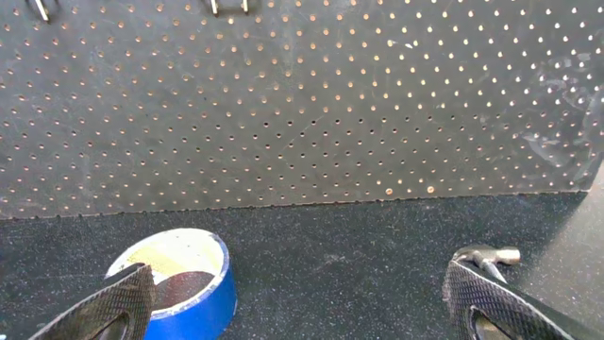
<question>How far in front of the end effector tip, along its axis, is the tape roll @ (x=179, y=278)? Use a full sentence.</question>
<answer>Moving straight along its axis, the tool tip reaches the level of the tape roll @ (x=179, y=278) after 0.132 meters.</answer>
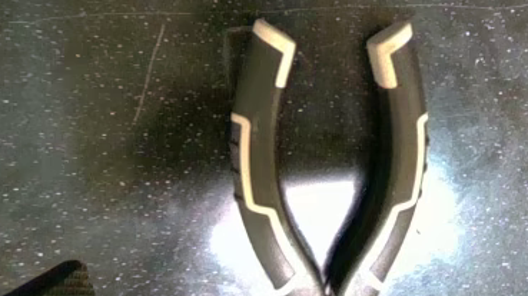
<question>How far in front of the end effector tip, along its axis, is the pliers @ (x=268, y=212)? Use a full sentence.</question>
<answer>Moving straight along its axis, the tool tip reaches the level of the pliers @ (x=268, y=212) after 0.033 meters.</answer>
